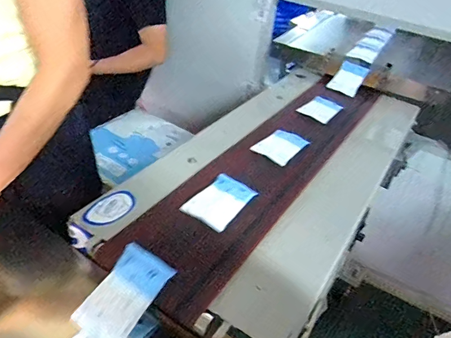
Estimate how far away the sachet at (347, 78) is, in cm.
126.0
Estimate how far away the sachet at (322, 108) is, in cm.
110.8
